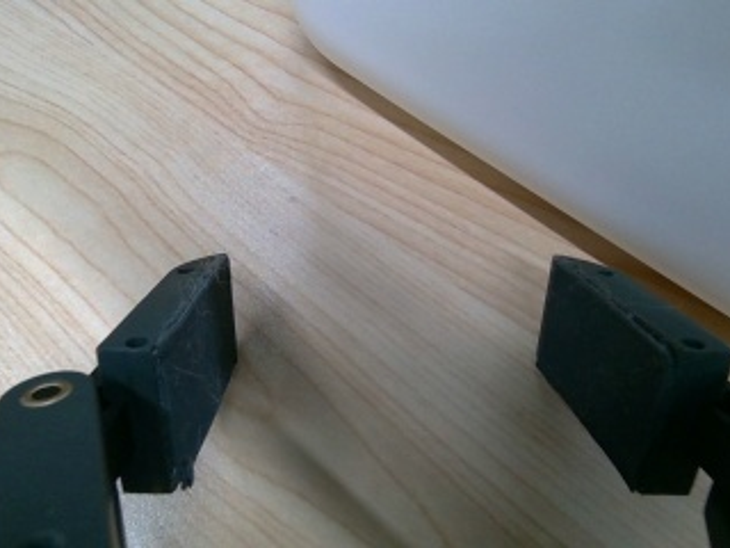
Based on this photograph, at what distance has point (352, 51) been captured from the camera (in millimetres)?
122

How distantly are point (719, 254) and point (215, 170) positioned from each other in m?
0.112

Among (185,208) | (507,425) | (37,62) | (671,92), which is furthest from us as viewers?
(37,62)

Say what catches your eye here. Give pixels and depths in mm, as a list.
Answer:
- bin wall (605, 113): 88 mm

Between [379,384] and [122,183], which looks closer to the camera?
[379,384]

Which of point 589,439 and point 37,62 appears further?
point 37,62

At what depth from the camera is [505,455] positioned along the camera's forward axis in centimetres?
9.7

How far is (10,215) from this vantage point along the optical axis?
0.391 feet

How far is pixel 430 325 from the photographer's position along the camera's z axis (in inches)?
4.30

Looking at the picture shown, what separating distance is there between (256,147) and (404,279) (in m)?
0.055

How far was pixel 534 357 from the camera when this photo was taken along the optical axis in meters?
0.107

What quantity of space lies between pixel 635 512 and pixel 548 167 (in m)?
0.069

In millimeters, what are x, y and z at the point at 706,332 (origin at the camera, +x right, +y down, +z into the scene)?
(44, 8, 66)

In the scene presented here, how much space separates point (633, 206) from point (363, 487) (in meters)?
0.075

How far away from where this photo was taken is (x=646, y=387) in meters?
0.066

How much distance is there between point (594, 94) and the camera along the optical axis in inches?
3.44

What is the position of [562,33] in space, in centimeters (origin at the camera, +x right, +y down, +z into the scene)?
(3.3, -4.0, 8.3)

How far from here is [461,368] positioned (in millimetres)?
105
